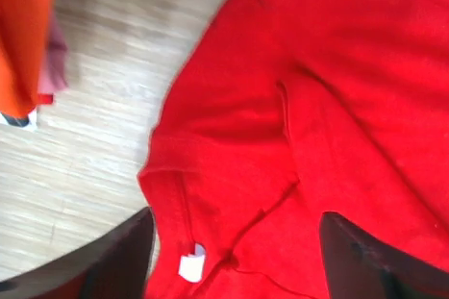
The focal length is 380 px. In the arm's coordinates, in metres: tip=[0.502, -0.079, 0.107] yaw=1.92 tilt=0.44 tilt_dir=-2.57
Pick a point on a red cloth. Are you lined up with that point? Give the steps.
Red cloth: at (368, 82)
Where the gripper would land: (256, 141)
Offset right in the picture ≈ 0.060 m
Offset up in the picture ≈ 0.037 m
Picture right, in the arm's axes = (cos(yaw), sin(yaw)) = (cos(1.92), sin(1.92)) = (-0.342, 0.940)
Picture up, in the arm's axes = (-sin(yaw), cos(yaw)) = (-0.940, -0.342)
Move = offset right × picture right + offset up × picture up = 0.060 × (-0.342, 0.940) + 0.037 × (-0.940, -0.342) = (-0.055, 0.044) m
Target = tip + move = (0.502, -0.079) + (-0.055, 0.044) = (0.447, -0.035) m
Distance to move = √((-0.055)² + 0.044²) = 0.070 m
Lined up (within 0.02 m)? 0.070 ≥ 0.02, so no
